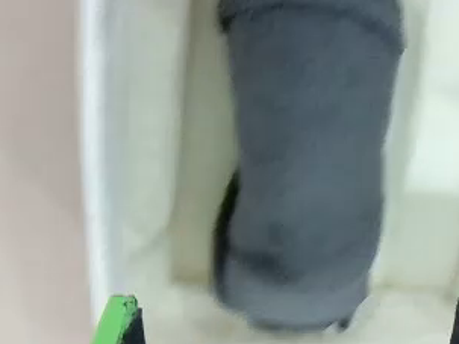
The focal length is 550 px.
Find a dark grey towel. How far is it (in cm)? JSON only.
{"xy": [308, 149], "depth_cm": 22.4}
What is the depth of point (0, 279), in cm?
31.2
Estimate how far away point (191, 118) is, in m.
0.285
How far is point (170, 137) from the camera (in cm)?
27.8
